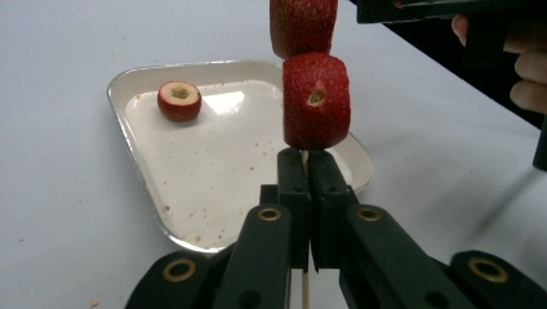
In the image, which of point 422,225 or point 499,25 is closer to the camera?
point 499,25

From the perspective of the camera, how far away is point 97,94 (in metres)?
0.198

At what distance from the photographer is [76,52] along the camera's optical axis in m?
0.222

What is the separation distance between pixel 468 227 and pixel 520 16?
145 mm

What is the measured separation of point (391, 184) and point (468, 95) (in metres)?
0.272

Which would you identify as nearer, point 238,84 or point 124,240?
point 124,240

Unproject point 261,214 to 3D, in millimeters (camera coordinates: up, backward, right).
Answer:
(-15, -72, -3)

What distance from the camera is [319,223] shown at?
0.076 metres

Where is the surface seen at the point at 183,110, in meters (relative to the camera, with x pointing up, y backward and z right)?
(0.030, -0.186, -0.060)

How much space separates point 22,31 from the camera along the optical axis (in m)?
0.221

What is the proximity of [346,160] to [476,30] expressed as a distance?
11.3 centimetres

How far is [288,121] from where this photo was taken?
0.298ft

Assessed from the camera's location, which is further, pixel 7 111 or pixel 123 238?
pixel 7 111

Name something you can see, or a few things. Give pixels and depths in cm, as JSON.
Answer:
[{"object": "white tray", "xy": [213, 168], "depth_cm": 17.9}]

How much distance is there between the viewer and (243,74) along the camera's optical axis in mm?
251

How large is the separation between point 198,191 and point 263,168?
47 mm

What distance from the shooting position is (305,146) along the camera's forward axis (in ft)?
0.308

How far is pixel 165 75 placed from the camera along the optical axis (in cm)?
21.2
